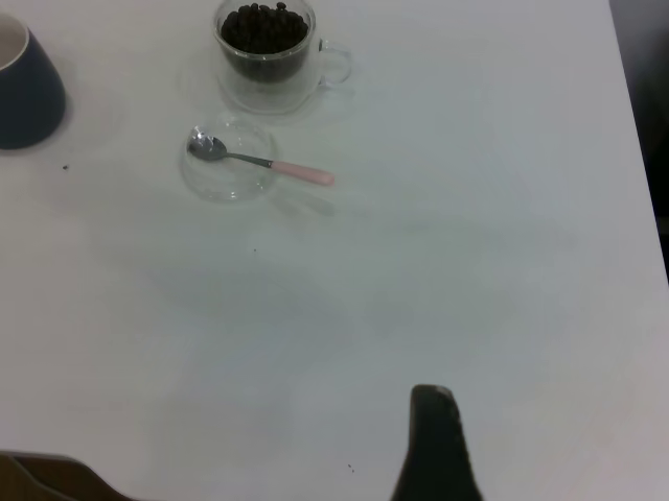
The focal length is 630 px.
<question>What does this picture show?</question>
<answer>A white tabletop holds a clear glass cup of dark beans or beads, a pink-handled spoon on a small clear saucer, and a dark blue-grey cup at the left edge, with dark gripper parts at the bottom.</answer>
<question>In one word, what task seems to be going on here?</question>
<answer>Scooping</answer>
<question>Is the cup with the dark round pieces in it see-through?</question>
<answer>Yes, that cup is made of clear material.</answer>
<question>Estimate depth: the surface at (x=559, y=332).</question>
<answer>Approx. 19.4 inches.</answer>
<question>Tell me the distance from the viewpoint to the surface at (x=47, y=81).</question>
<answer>Approx. 21.0 inches.</answer>
